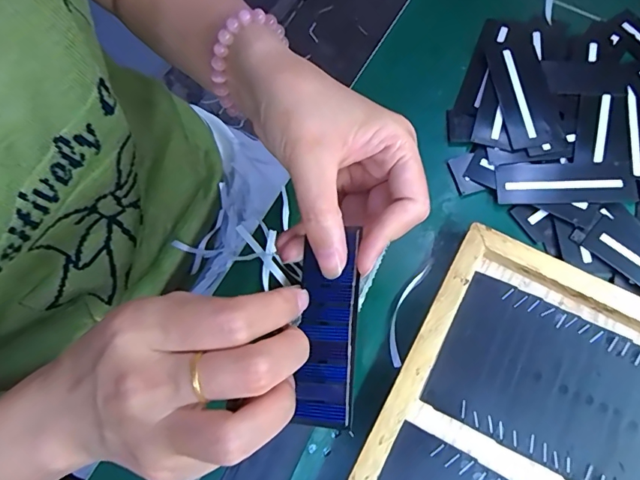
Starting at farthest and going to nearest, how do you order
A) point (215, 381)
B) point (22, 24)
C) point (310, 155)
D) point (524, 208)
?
point (524, 208) → point (22, 24) → point (310, 155) → point (215, 381)

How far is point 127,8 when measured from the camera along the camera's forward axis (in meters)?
0.33

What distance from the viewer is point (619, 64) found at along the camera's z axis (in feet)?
1.09

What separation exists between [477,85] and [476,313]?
0.580 feet

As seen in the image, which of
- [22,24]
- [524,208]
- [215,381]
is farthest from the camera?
[524,208]

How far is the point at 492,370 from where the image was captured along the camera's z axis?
10.82 inches

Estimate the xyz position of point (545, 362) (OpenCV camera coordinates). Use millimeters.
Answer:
(141, 77, 271)

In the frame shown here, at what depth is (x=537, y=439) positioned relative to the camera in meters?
0.26

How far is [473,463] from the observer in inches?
10.31

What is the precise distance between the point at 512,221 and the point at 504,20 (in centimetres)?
17.2

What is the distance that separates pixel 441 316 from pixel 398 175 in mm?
107

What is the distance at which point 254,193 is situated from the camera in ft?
1.49

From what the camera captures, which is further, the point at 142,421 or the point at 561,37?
the point at 561,37

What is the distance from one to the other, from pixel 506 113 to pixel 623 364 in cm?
18.9

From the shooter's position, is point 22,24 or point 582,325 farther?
point 582,325

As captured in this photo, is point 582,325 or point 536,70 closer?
point 582,325

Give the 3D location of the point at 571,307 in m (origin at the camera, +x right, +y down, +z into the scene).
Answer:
(0.167, 0.045, 0.287)

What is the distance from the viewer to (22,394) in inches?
8.23

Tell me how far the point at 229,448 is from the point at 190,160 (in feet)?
1.05

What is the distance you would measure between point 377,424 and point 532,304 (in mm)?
125

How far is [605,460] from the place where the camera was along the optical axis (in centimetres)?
25.1

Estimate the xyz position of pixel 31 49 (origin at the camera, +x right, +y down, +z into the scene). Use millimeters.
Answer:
(-144, -96, 240)

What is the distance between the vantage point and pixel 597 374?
266mm
